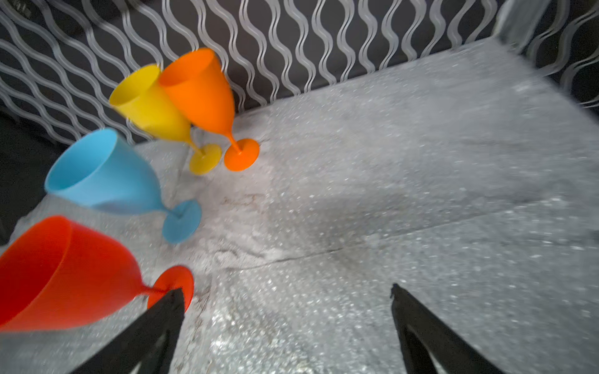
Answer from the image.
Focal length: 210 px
farther from viewpoint the spot at (340, 335) vs the spot at (226, 236): spot at (226, 236)
farther from viewpoint the spot at (265, 203) vs the spot at (539, 269): spot at (265, 203)
farther from viewpoint the spot at (80, 279) vs the spot at (410, 271): spot at (410, 271)
camera-to-spot at (190, 359) distance (centimetres): 25.2
